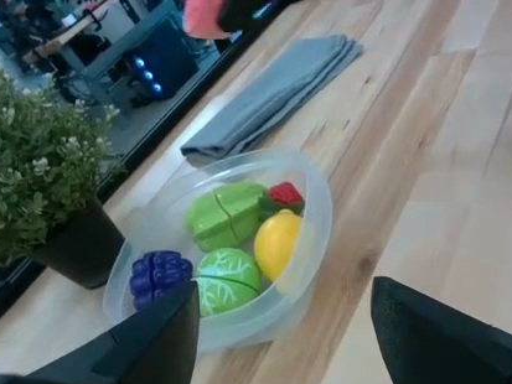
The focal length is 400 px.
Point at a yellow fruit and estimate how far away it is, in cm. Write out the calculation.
Location: (279, 231)
Endpoints: (262, 272), (287, 209)
Size in the image = sqrt((287 - 262)**2 + (272 - 209)**2) = 68 px
Physical size ~ 4.7 cm
Distance from the camera = focal length * physical size / size in the image = 400 * 4.7 / 68 = 27.6 cm
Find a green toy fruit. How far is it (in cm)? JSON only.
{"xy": [226, 273], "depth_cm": 26.5}
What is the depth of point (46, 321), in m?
0.422
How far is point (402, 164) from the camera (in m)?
0.327
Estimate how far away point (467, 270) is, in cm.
23.8
